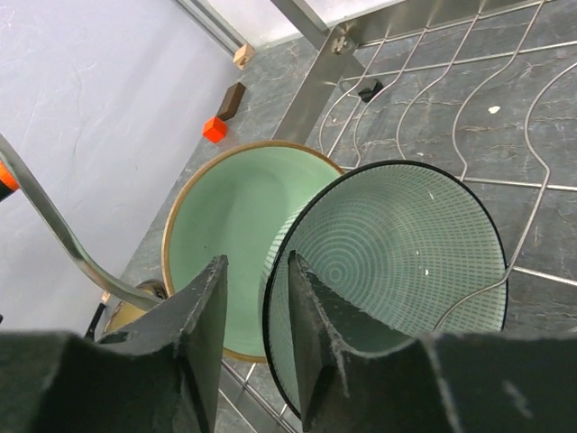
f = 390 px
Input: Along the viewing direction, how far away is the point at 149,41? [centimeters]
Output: 63.1 cm
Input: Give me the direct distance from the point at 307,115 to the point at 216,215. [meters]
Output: 0.148 m
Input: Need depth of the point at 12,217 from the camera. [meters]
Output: 0.558 m
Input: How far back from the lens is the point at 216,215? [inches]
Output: 8.5 in
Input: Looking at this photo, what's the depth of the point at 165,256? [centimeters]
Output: 18.8 cm
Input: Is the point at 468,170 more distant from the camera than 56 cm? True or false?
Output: false
